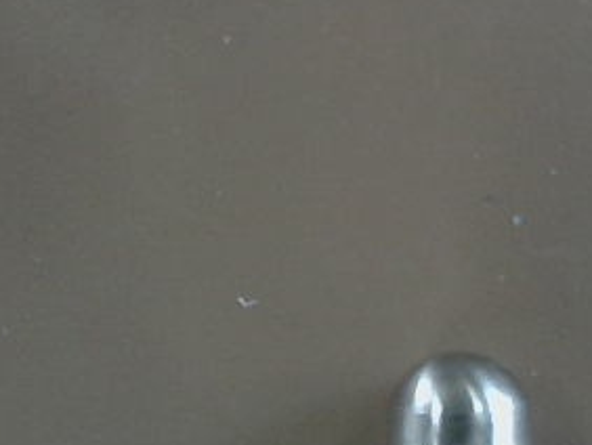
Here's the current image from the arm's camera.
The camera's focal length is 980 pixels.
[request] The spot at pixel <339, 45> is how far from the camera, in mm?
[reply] Roughly 180 millimetres
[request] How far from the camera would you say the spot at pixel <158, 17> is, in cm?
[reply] Roughly 18.6 centimetres
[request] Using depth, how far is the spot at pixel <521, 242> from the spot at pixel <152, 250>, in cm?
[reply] Roughly 6.8 centimetres
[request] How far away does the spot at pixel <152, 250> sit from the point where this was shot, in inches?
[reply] Roughly 7.3 inches
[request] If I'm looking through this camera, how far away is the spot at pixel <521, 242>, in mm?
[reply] Roughly 174 millimetres
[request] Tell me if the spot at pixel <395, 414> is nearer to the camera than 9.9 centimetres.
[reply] No
